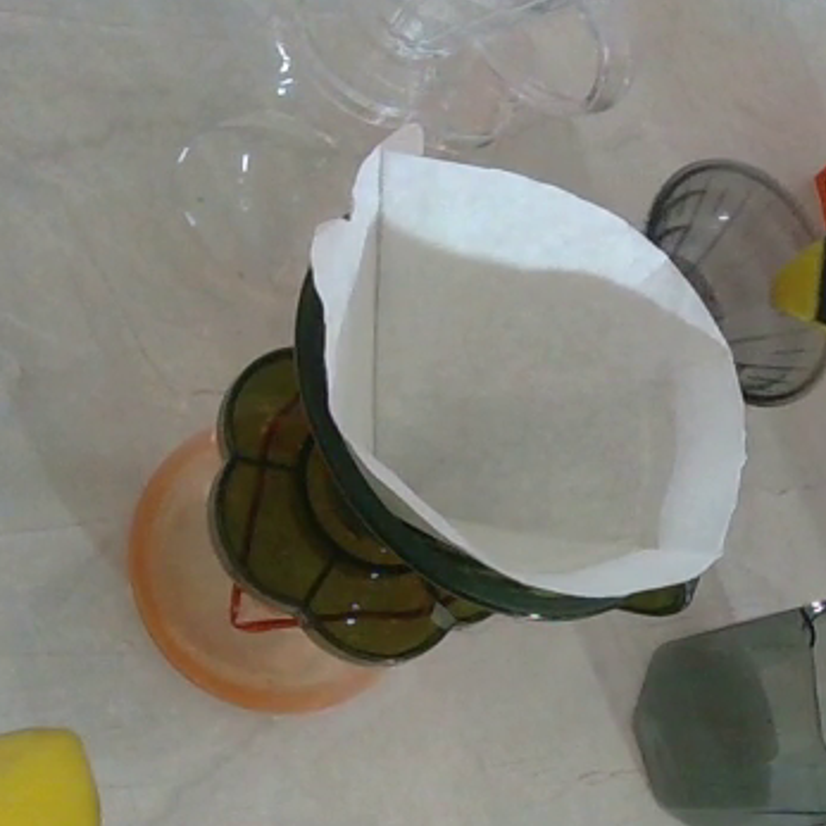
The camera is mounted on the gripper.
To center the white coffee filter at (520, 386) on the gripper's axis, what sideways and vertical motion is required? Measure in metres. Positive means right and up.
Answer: -0.009, -0.024
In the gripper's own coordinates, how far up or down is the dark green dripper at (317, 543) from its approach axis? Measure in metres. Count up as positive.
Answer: -0.063
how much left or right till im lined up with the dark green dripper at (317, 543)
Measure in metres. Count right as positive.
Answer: -0.062
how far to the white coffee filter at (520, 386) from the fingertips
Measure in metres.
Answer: 0.153
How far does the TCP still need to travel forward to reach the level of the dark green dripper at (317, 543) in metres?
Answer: 0.138
